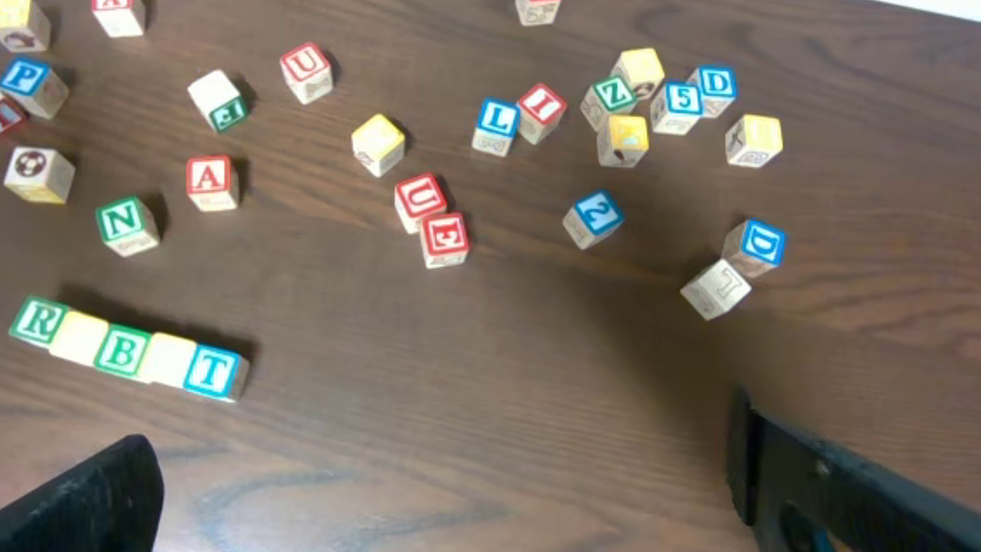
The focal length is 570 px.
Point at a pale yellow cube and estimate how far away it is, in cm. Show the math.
Pixel: (167, 359)
Opposite edges: (160, 383), (175, 336)
Size in the image = √((175 - 160)² + (383 - 336)²) = 49 px
Physical size ≈ 3.1 cm
Distance from the camera = focal length · physical size / size in the image = 570 · 3.1 / 49 = 36.1 cm
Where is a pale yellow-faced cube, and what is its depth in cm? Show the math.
Pixel: (755, 141)
Opposite edges: (754, 115), (754, 166)
Size in the image = 166 - 115 = 51 px
Physical size ≈ 4.2 cm
Distance from the camera = focal length · physical size / size in the image = 570 · 4.2 / 51 = 46.9 cm
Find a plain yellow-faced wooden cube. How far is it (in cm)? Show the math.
Pixel: (79, 338)
Opposite edges: (70, 359), (89, 316)
Size in the image = √((89 - 70)² + (359 - 316)²) = 47 px
Physical size ≈ 3.0 cm
Distance from the camera = focal length · physical size / size in the image = 570 · 3.0 / 47 = 36.4 cm
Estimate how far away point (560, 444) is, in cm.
39.9
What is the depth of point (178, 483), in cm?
37.4
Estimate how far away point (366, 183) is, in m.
0.45
